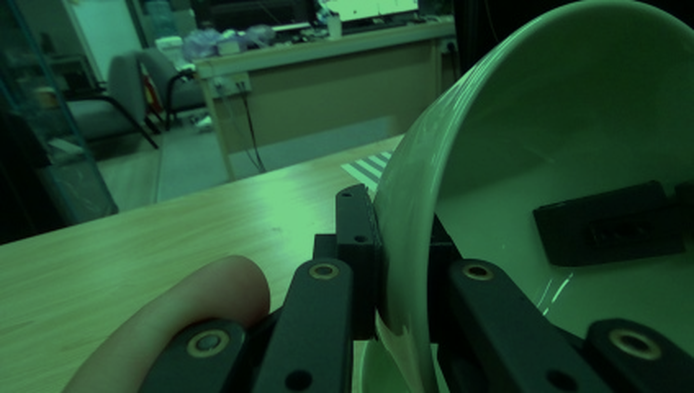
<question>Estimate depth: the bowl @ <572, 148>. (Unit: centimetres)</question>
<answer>14.6 centimeters</answer>
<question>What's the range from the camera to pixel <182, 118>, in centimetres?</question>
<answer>368.3 centimeters</answer>
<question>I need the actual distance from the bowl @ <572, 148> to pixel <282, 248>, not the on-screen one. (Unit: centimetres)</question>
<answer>28.7 centimeters</answer>
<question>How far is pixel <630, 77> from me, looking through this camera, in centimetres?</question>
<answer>11.8 centimeters</answer>
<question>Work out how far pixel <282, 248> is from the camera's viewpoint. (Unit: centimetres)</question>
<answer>37.2 centimeters</answer>
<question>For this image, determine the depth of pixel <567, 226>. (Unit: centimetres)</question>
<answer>12.0 centimeters</answer>
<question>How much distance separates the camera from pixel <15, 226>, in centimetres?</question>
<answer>106.0 centimeters</answer>
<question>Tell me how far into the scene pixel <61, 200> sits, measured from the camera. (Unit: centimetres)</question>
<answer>123.5 centimeters</answer>
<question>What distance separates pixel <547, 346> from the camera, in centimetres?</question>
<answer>5.3 centimeters</answer>
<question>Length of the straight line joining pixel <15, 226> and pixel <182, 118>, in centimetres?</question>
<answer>286.5 centimeters</answer>
